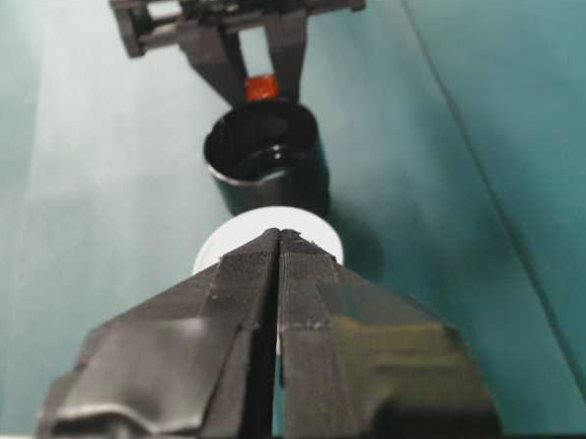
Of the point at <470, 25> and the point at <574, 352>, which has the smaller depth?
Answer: the point at <574, 352>
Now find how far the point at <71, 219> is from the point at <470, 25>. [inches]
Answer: 14.3 inches
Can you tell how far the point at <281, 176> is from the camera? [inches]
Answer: 13.7 inches
